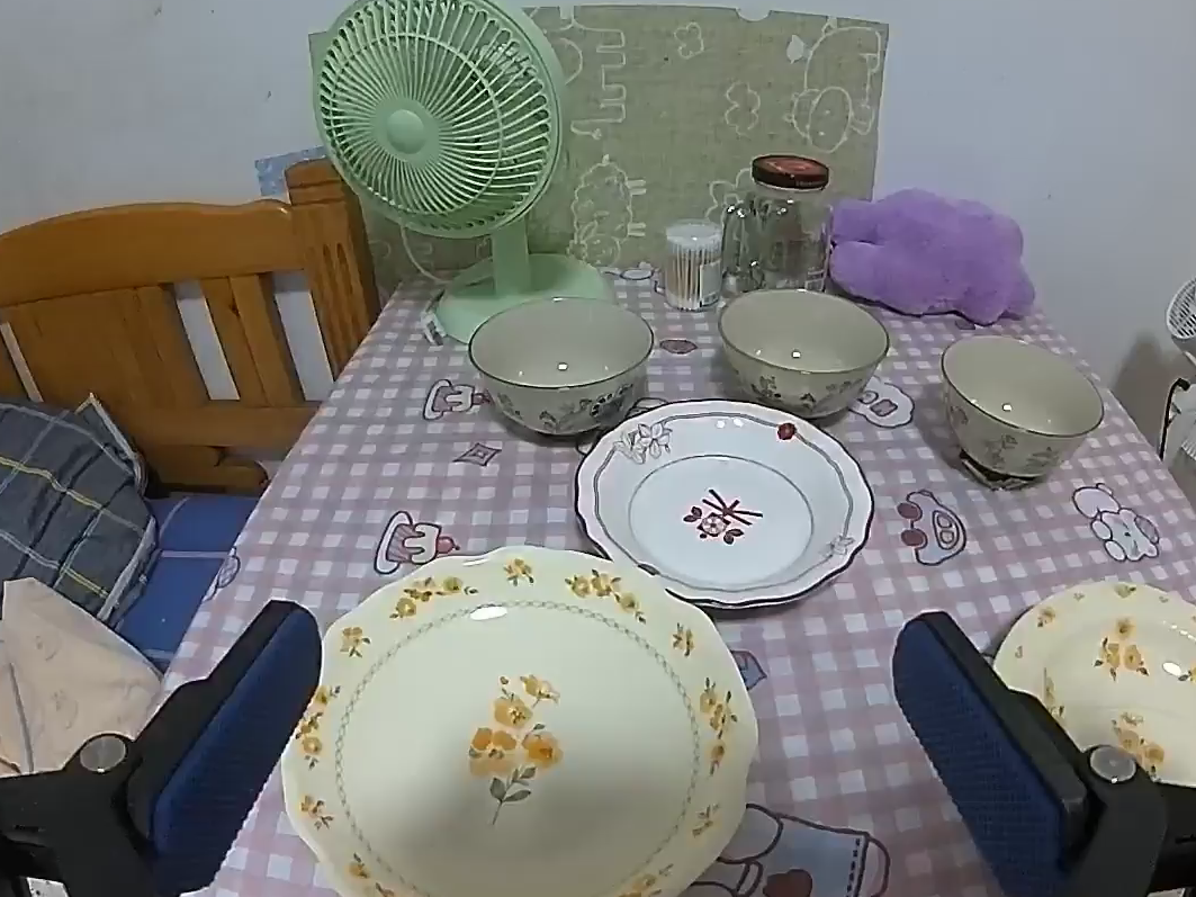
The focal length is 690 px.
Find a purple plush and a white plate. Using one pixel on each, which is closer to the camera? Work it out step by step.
Purple plush: pixel (911, 250), depth ~ 62.5 cm
White plate: pixel (743, 504), depth ~ 43.3 cm
Depths: 43.3 < 62.5
Closer: white plate
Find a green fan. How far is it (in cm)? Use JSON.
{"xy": [437, 88], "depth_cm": 43.9}
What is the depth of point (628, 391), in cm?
46.9
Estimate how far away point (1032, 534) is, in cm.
39.9
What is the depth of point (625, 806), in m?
0.27
